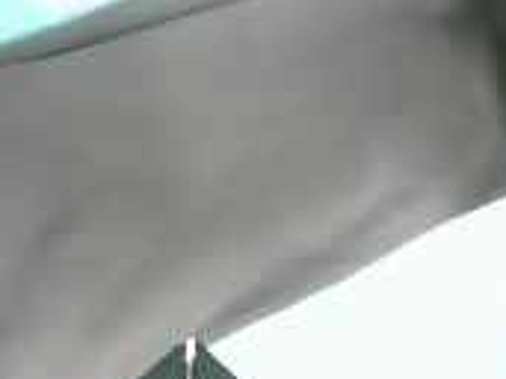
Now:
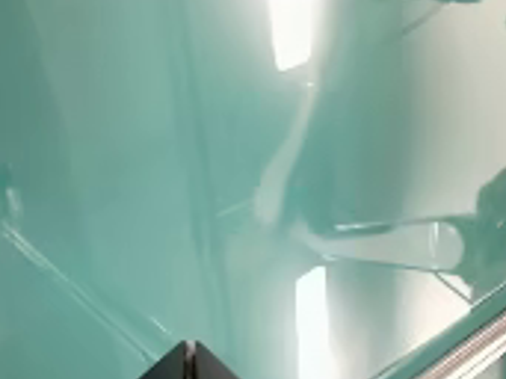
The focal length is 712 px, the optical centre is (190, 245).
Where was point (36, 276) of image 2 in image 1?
out of view
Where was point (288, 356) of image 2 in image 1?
out of view
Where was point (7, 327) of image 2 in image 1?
out of view
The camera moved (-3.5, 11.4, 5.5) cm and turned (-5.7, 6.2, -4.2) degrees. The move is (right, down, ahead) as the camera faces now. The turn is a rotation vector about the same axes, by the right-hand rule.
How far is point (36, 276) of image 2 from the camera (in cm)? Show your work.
In image 1: out of view, so can't triangulate
Estimated depth ~ 31.8 cm
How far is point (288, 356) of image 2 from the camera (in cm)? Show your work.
In image 1: out of view, so can't triangulate
Estimated depth ~ 44.7 cm
